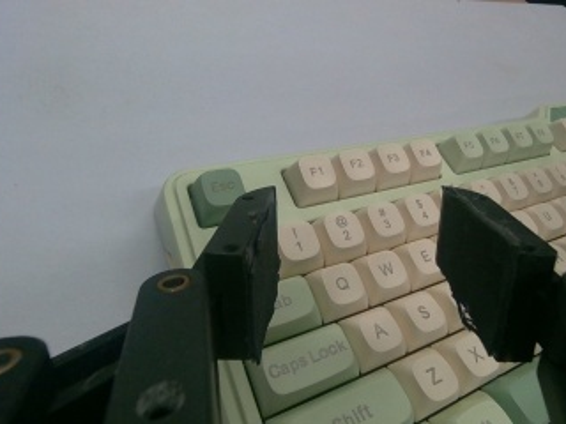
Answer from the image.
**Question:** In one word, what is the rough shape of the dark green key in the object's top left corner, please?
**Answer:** Square

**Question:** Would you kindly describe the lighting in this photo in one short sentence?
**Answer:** The lighting is rather dim and soft.

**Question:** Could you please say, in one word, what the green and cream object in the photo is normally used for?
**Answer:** Typing

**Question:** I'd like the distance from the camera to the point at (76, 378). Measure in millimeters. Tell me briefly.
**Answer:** 63mm.

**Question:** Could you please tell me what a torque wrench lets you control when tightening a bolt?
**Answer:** How tightly it is turned

